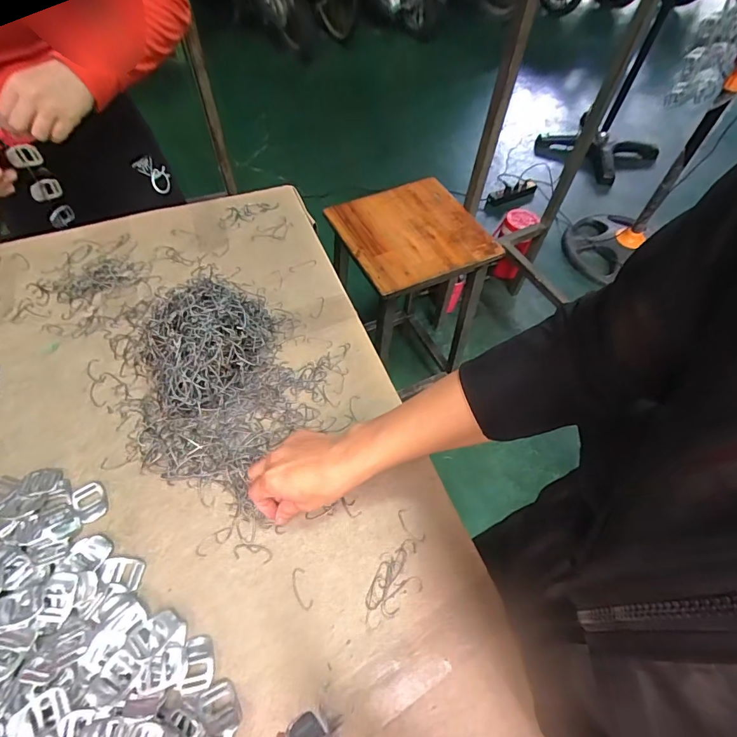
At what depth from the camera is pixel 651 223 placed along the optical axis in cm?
196.9

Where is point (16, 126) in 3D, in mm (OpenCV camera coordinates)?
(-428, -294, 517)

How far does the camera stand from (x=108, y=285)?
0.587 meters

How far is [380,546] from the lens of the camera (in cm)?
42.5

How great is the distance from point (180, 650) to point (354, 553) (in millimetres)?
169

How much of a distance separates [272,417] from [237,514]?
0.114 meters

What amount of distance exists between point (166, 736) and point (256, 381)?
326mm

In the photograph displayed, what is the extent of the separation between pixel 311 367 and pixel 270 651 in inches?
11.72

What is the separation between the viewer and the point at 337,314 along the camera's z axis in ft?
1.948

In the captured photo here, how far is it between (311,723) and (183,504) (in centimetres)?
27.9

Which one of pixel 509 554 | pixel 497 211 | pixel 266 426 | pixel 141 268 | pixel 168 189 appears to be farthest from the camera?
pixel 497 211

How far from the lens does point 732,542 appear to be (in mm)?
140

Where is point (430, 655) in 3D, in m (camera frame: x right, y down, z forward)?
(0.055, 0.253, 0.375)

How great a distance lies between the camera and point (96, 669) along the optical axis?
1.146 feet

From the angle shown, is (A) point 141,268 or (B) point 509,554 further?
(A) point 141,268

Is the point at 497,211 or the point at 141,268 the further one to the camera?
the point at 497,211

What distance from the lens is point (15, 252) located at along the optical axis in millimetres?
625

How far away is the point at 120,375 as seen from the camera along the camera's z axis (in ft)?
1.705

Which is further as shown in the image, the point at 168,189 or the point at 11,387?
the point at 168,189

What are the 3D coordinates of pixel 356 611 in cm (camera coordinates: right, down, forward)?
(-1.1, 22.4, 39.1)

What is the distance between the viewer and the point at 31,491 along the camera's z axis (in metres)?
0.438

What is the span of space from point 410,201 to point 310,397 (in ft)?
2.260

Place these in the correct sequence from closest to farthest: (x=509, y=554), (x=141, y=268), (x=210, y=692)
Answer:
(x=210, y=692) → (x=509, y=554) → (x=141, y=268)
